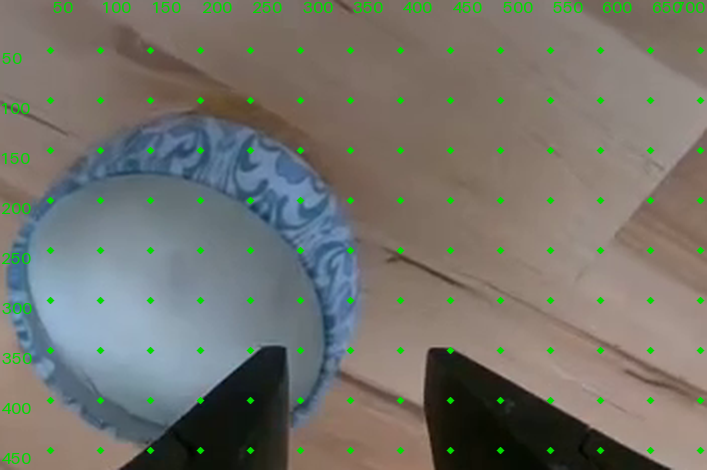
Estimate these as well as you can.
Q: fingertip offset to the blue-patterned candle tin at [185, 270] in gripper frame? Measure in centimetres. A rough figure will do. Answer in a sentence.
Head 3 centimeters left, 1 centimeter up and 1 centimeter forward.
